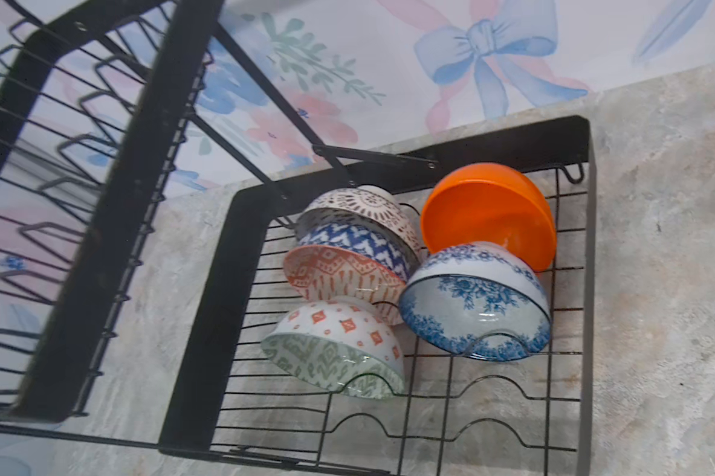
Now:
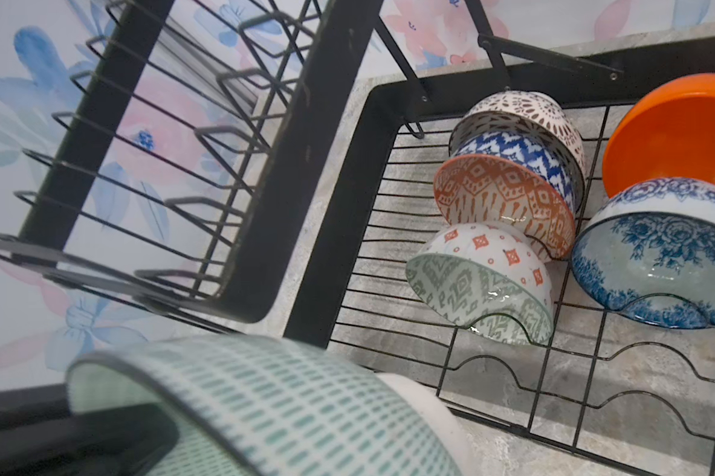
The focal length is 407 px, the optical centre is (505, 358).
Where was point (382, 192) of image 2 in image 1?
[259, 281]
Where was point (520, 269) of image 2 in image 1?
[357, 334]
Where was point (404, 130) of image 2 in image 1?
[275, 224]
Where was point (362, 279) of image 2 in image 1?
[247, 364]
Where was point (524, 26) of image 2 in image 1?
[370, 127]
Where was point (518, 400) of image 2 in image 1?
[393, 448]
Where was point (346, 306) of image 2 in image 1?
[231, 392]
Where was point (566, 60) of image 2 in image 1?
[389, 157]
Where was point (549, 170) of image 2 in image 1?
[375, 249]
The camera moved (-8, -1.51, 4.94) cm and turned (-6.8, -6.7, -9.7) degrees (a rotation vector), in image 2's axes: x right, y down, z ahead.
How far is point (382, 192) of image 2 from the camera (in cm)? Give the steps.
In image 1: (259, 281)
Lens distortion: small, but non-square pixels can throw off triangulation
Depth by eye ≈ 47.9 cm
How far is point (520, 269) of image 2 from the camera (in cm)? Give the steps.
In image 1: (357, 334)
Lens distortion: small
Corrected for the turn = (357, 334) rotated by (6.8, 6.7, 9.7) degrees = (417, 266)
Parallax in x = 417 − 520 = -103 px
Pixels from centre = 417 − 505 = -88 px
Depth = (focal length × move right − pixels from centre × move ahead) ÷ parallax = (407 × (-8) − (-88) × 4.94) ÷ (-103) = (-3256 − (-434.72)) ÷ (-103) = -2821.28 ÷ (-103) = 27.4 cm
